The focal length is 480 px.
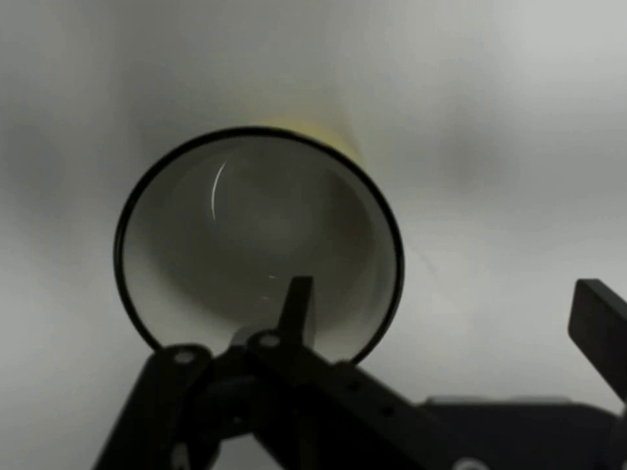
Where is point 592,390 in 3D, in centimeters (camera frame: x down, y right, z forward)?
(8.9, 16.1, 26.3)

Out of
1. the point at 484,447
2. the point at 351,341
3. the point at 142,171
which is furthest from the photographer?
the point at 142,171

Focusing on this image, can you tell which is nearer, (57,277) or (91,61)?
(91,61)

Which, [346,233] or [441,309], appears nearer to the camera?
[346,233]

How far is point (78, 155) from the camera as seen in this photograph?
0.228m

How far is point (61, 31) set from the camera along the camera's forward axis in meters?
0.210

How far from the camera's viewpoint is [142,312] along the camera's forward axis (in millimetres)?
171

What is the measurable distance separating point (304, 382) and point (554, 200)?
184 mm

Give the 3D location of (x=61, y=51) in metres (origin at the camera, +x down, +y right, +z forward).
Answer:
(-0.077, -0.105, 0.212)

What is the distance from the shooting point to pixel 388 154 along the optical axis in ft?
0.727

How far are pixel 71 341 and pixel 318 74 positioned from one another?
7.42 inches

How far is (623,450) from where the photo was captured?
0.069 meters

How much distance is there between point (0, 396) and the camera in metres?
0.279

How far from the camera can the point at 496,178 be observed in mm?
223

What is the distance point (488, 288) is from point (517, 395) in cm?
7.3

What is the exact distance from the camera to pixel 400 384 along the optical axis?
267mm

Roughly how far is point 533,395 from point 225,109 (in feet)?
0.748

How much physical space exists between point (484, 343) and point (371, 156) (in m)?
0.122

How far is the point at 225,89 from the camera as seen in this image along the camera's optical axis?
21.5cm

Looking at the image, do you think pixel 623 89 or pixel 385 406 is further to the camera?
pixel 623 89

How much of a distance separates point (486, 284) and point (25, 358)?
24.7 centimetres

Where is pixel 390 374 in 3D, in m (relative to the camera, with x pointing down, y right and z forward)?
(0.078, 0.043, 0.265)

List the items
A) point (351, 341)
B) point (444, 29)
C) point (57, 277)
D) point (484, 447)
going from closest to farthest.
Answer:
point (484, 447), point (351, 341), point (444, 29), point (57, 277)
